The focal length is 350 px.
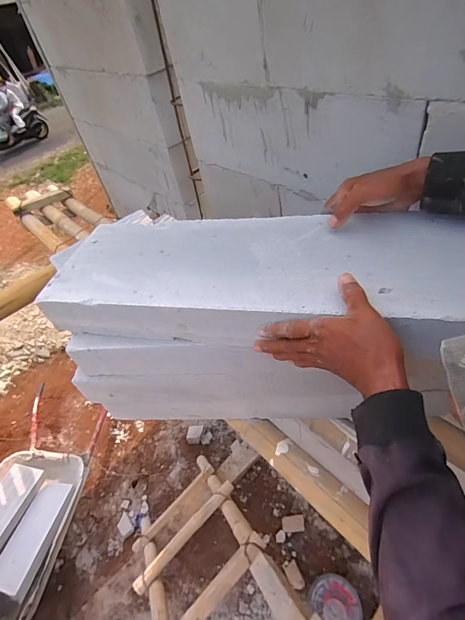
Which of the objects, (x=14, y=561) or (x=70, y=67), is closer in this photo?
(x=70, y=67)

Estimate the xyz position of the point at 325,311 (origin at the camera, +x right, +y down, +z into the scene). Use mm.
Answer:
(103, 0, 394)

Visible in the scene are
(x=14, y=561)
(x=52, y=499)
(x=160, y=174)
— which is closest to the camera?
(x=160, y=174)

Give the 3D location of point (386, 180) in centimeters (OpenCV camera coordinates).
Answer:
(19.1, -16.2, 42.6)

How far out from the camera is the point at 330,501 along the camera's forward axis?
0.543 m

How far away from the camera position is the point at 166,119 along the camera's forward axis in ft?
3.224

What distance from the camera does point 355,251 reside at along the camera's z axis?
1.467 ft

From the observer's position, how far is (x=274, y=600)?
921 mm

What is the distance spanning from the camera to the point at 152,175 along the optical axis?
1234 millimetres

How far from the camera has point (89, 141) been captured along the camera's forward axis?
4.882ft

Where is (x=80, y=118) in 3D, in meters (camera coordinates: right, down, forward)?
(-0.635, -0.800, 1.399)

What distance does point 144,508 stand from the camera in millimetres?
2344

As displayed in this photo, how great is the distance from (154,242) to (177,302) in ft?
0.528

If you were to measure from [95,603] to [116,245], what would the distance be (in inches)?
88.30

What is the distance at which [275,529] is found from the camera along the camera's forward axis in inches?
86.86

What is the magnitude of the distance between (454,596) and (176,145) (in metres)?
1.097

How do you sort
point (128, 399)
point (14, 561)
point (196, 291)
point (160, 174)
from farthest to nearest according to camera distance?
1. point (14, 561)
2. point (160, 174)
3. point (128, 399)
4. point (196, 291)

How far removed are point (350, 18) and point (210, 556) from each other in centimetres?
249.0

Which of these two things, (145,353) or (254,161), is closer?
(145,353)

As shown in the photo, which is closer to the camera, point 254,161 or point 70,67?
point 254,161

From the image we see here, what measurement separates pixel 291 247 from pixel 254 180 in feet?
1.326

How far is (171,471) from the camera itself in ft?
8.175

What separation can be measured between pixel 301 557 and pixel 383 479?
222.0 cm
